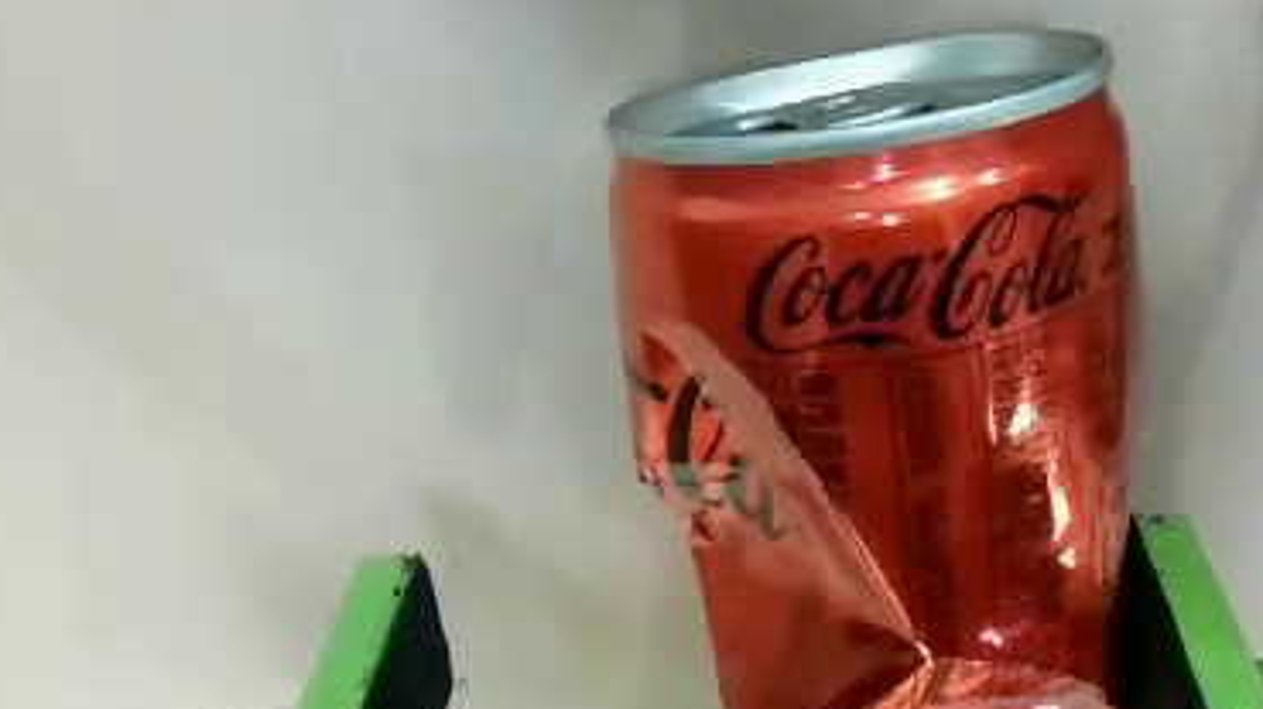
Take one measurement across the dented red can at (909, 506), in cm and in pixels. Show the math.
Physical size ≈ 4.6 cm
Edge pixels: (672, 506), (1127, 506)
Size in pixels = 1127 − 672 = 455 px
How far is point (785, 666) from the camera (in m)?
0.120
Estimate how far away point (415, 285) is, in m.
0.155
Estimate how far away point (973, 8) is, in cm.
14.1
